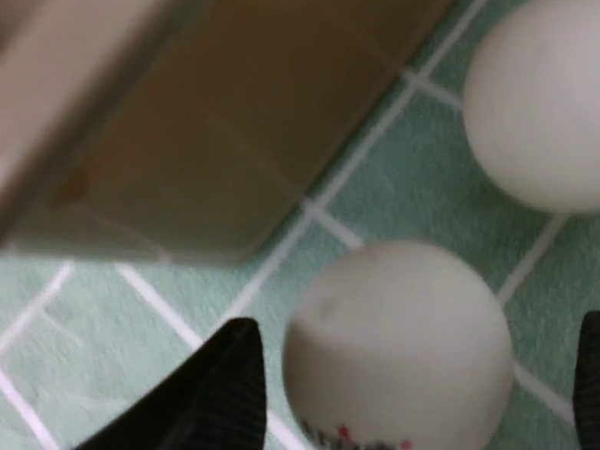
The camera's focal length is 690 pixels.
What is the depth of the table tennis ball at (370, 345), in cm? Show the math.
Actual size ≈ 3.4 cm
Opposite edges: (284, 345), (510, 345)
Size in pixels = 510 − 284 = 226 px
Distance = focal length × actual size ÷ size in pixels = 690 × 3.4 ÷ 226 = 10.4 cm
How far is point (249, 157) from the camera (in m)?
0.12
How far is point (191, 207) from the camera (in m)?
0.12
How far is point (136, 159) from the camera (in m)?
0.10
